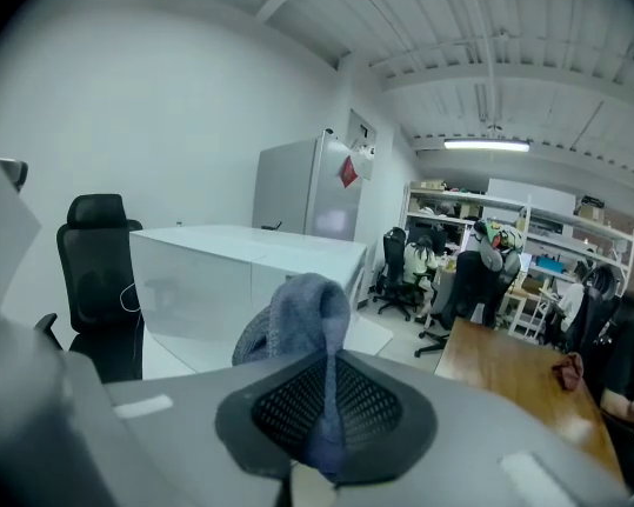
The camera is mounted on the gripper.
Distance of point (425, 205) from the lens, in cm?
around 284.3 cm
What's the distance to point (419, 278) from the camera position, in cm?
around 188.3 cm
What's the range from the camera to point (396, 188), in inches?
around 102.2 in
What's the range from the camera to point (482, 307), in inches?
around 36.9 in
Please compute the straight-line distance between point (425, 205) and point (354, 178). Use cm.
around 253.2 cm
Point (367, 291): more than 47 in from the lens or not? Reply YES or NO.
YES
